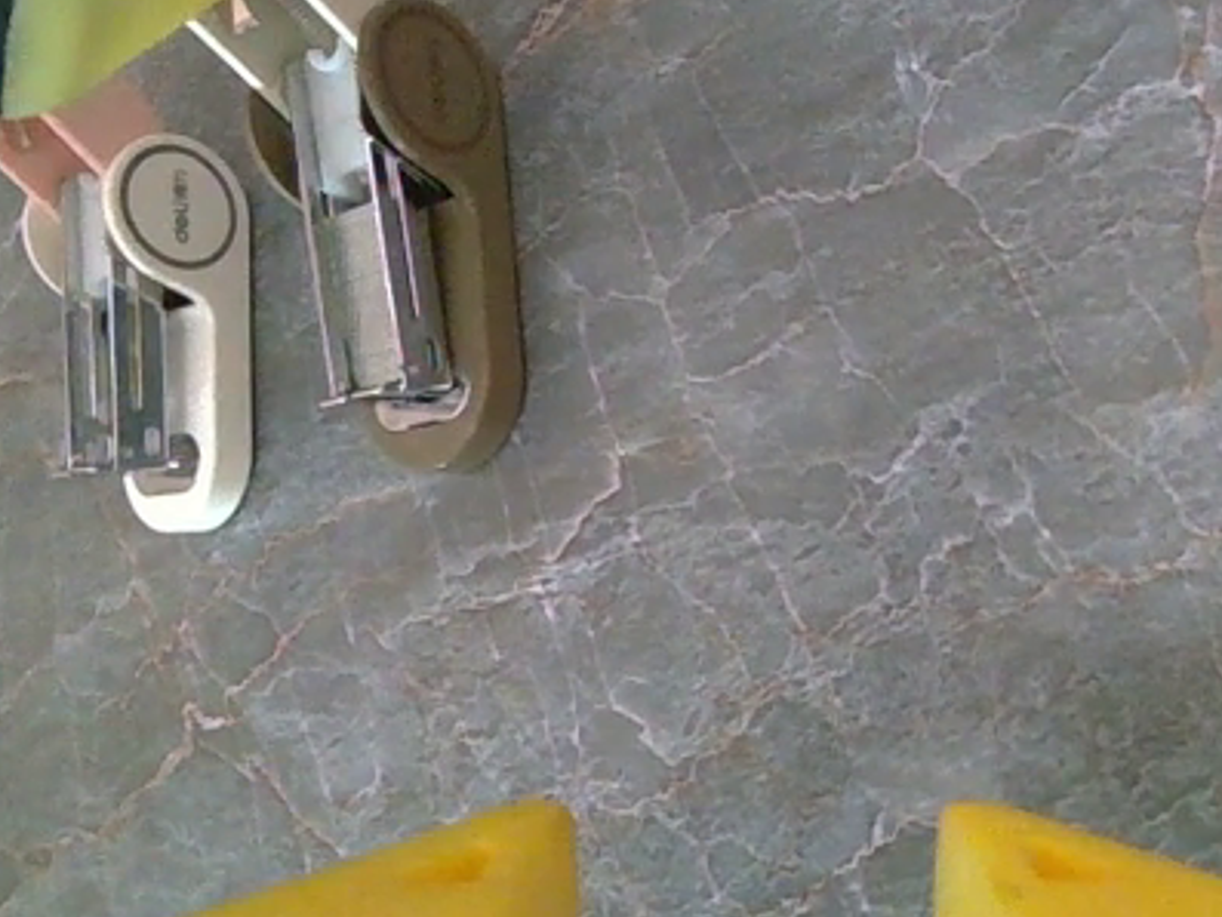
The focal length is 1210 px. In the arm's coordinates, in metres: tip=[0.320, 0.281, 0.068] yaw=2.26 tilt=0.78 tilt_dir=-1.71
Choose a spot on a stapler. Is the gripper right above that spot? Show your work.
Stapler: pixel (158, 327)
Spot straight below the gripper: (1007, 757)
Error right in the picture ~ -0.143 m
Error up in the picture ~ 0.059 m
Picture right, in the arm's axes = (cos(yaw), sin(yaw)) = (cos(2.26), sin(2.26)) = (-0.636, 0.772)
Picture up, in the arm's axes = (-sin(yaw), cos(yaw)) = (-0.772, -0.636)
Move = error right * picture right + error up * picture up = -0.143 * (-0.636, 0.772) + 0.059 * (-0.772, -0.636) = (0.045, -0.148) m
Target = tip + move = (0.320, 0.281) + (0.045, -0.148) = (0.365, 0.133) m
Distance to move = sqrt(0.045**2 + (-0.148)**2) = 0.155 m
Lined up (within 0.02 m)? 0.155 >= 0.02, so no
